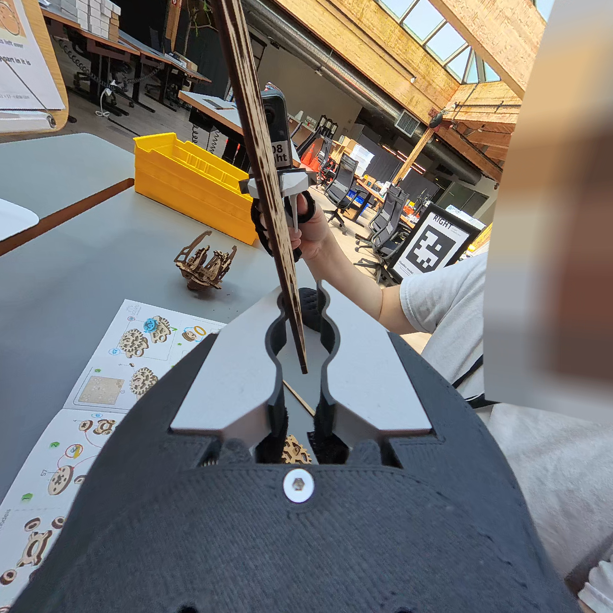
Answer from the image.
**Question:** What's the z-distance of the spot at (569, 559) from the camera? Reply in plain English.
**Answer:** Along the camera's viewing axis, the spot at (569, 559) is 25.3cm out.

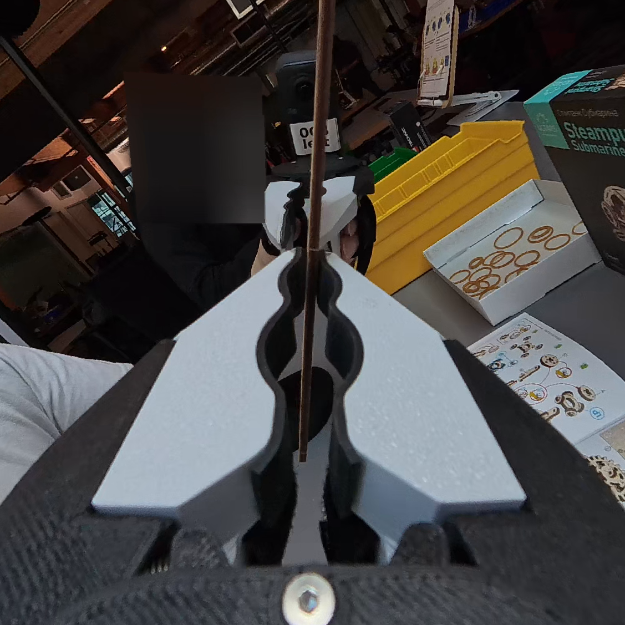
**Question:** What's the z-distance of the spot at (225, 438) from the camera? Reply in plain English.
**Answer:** Along the camera's viewing axis, the spot at (225, 438) is 7.5cm out.

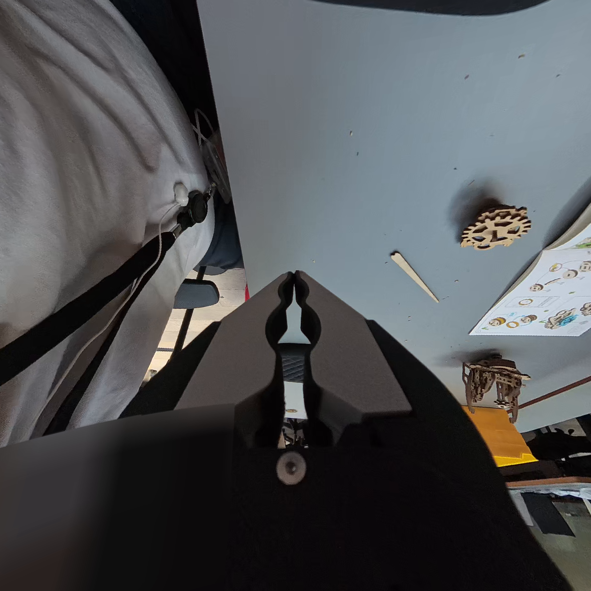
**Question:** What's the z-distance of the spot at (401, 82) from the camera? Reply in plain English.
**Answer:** Along the camera's viewing axis, the spot at (401, 82) is 15.0cm out.

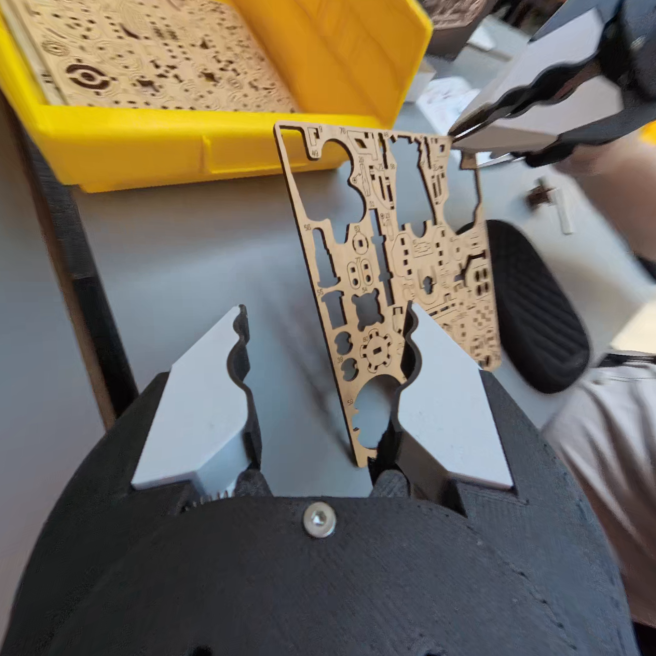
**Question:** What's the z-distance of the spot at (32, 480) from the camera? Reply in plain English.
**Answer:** Along the camera's viewing axis, the spot at (32, 480) is 10.9cm out.

